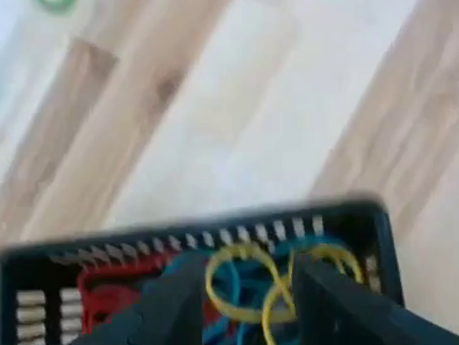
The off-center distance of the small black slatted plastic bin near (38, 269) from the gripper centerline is 0.09 metres to the left.
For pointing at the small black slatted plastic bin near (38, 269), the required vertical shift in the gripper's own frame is down.
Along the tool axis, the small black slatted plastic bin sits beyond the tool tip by 0.06 metres.
